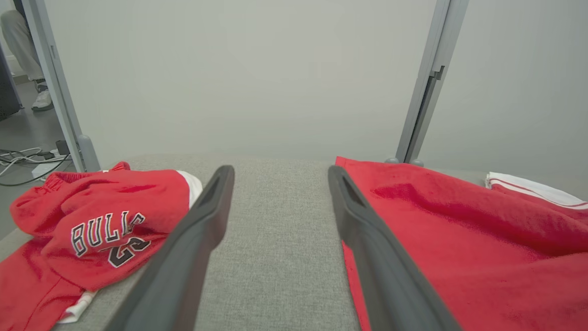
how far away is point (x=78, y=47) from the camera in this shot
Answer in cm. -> Roughly 61.6 centimeters.
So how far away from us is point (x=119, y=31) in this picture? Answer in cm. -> Around 59.4 centimeters.
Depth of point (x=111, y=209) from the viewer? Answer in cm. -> Close to 20.0 centimeters.
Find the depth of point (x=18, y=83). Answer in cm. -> Its depth is about 193.5 centimeters.
